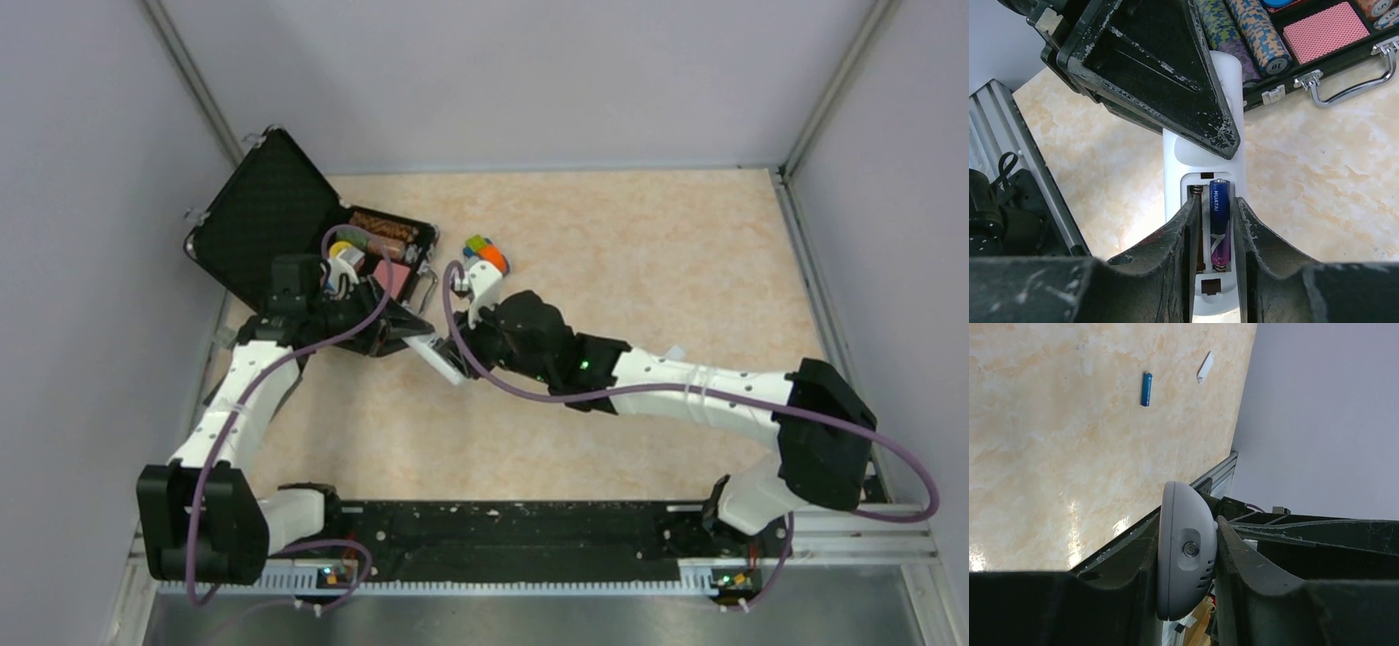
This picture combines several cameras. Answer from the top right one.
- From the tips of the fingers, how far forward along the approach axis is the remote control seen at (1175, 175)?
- 11 millimeters
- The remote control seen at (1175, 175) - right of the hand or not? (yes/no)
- no
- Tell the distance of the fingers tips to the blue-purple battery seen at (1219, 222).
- 10 millimeters
